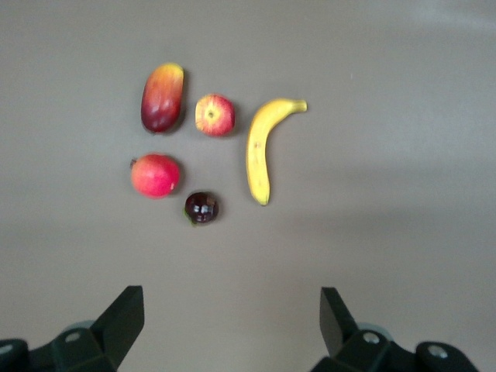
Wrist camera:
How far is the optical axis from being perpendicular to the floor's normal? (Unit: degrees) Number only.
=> 83
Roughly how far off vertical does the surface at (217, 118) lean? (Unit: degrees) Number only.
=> 86
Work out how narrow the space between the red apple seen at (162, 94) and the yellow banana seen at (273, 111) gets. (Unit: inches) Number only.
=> 5
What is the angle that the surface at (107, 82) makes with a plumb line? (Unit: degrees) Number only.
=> 90
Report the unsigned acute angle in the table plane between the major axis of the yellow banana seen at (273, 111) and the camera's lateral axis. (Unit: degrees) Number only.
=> 68
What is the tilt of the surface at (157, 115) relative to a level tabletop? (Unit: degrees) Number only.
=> 23
